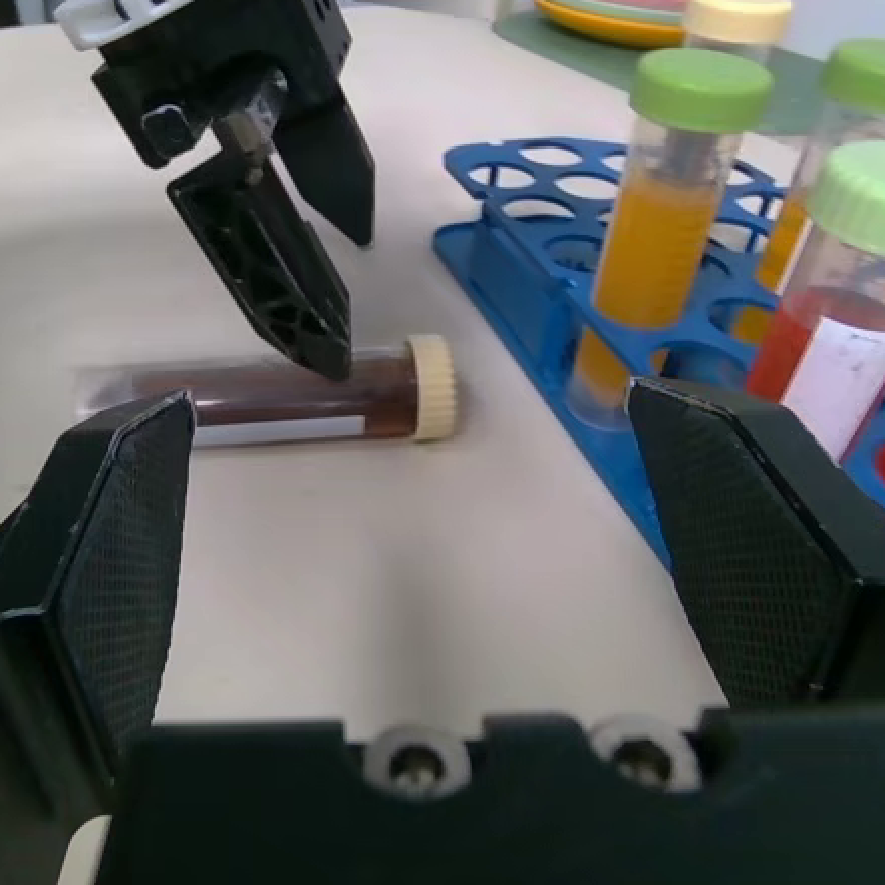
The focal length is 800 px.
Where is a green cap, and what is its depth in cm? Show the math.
Position in the image: (699, 91)
Edge pixels: (636, 79), (764, 102)
Span in the image = √((764 − 636)² + (102 − 79)²) = 130 px
Real span ≈ 3.1 cm
Distance from the camera = focal length × real span ÷ span in the image = 800 × 3.1 ÷ 130 = 19.1 cm
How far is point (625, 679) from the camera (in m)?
0.191
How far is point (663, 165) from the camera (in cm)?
20.8
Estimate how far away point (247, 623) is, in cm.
19.8
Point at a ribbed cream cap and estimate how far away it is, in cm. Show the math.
Position in the image: (434, 368)
Edge pixels: (430, 336), (437, 439)
Span in the image = √((437 − 430)² + (439 − 336)²) = 103 px
Real span ≈ 3.2 cm
Distance from the camera = focal length × real span ÷ span in the image = 800 × 3.2 ÷ 103 = 24.9 cm
